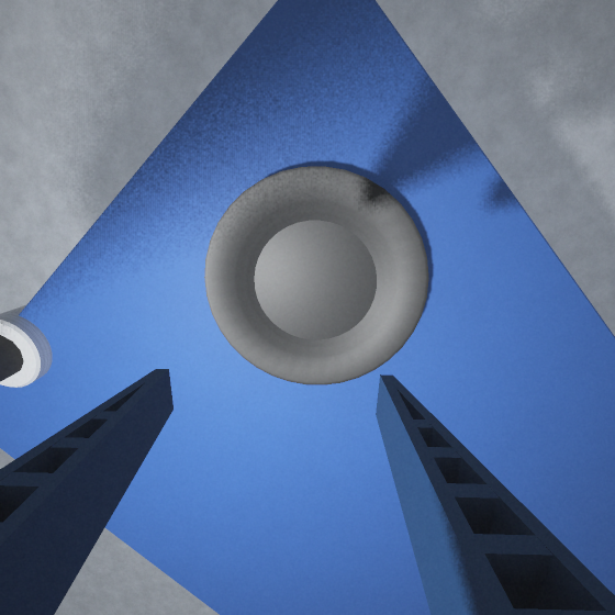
[request] What's the distance from my viewpoint to the plate seen at (316, 276)?
[reply] About 34.4 cm
[request] By what amount is pixel (10, 116) deeper than pixel (267, 444)?
[reply] About 66.5 cm
[request] Is pixel (170, 216) or is pixel (236, 21) the farther one from the camera?
[reply] Pixel (236, 21)
[request] For pixel (25, 179) and pixel (238, 224), which is farther from the camera?
[reply] Pixel (25, 179)
